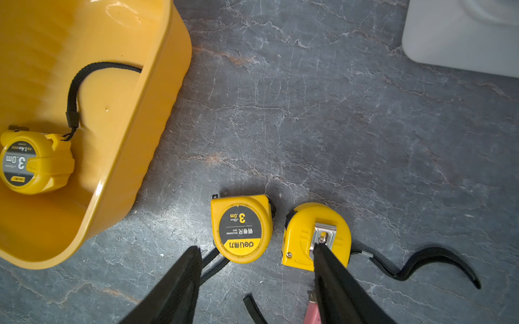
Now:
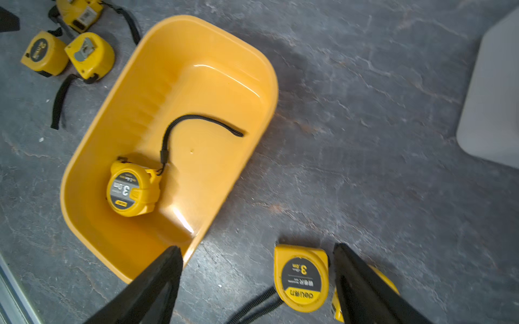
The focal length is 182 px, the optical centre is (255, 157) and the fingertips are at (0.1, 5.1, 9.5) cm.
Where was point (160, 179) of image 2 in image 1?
[69, 145]
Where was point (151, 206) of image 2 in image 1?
[62, 179]
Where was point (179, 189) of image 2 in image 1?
[98, 156]
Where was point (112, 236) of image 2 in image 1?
[18, 222]
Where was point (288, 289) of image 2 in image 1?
[227, 242]
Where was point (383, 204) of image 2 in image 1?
[329, 135]
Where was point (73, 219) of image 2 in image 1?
out of view
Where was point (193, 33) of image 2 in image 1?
out of view
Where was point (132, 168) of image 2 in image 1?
[26, 135]
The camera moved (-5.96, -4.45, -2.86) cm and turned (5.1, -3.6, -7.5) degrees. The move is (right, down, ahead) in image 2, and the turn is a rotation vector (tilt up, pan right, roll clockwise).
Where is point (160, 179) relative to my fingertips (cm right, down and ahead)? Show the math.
Same point in image 1: (69, 145)
Lens distortion: small
Without the rotation = (69, 145) rotated by (-5.1, 3.6, 7.5) degrees = (94, 140)
Shift in x = 94 - 160 = -66 px
Pixels from centre = 94 - 255 = -161 px
Depth = (focal length · move right - pixels from centre · move ahead) / shift = (182 · (-5.96) - (-161) · (-2.86)) / (-66) = (-1084.72 - 460.46) / (-66) = -1545.18 / (-66) = 23.4 cm
Right of the camera ≈ -12.3 cm
Down from the camera ≈ 2.6 cm
Offset = (right, down, depth) - fingertips = (-12.3, 2.6, 23.4) - (0.1, 5.1, 9.5) = (-12.4, -2.5, 13.9) cm
Would closing now pinch that exact spot? no
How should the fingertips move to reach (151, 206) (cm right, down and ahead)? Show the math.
Same point in image 1: (62, 179)
Lens distortion: small
Without the rotation = (62, 179) rotated by (-5.1, 3.6, 7.5) degrees = (81, 170)
Shift in x = 81 - 151 = -70 px
Pixels from centre = 81 - 255 = -174 px
Depth = (focal length · move right - pixels from centre · move ahead) / shift = (182 · (-5.96) - (-174) · (-2.86)) / (-70) = (-1084.72 - 497.64) / (-70) = -1582.36 / (-70) = 22.6 cm
Right of the camera ≈ -12.9 cm
Down from the camera ≈ 5.7 cm
Offset = (right, down, depth) - fingertips = (-12.9, 5.7, 22.6) - (0.1, 5.1, 9.5) = (-13.0, 0.6, 13.1) cm
Would closing now pinch that exact spot? no
